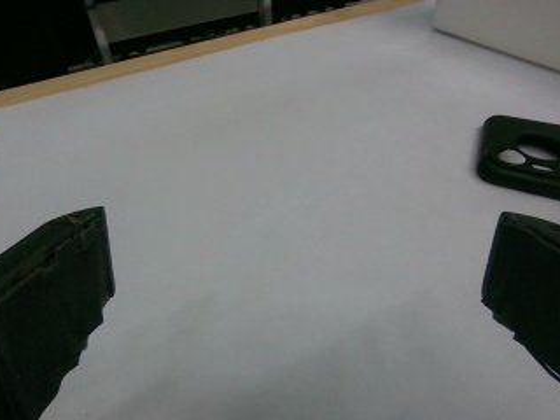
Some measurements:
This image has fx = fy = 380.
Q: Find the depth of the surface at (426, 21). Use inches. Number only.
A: 18.3
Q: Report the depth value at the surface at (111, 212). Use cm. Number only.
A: 22.5
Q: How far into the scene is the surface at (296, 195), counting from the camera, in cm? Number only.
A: 23.6
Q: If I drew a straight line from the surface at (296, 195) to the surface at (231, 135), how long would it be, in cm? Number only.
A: 8.4
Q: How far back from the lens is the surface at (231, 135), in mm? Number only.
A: 287
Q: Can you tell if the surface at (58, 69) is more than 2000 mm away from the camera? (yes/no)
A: No
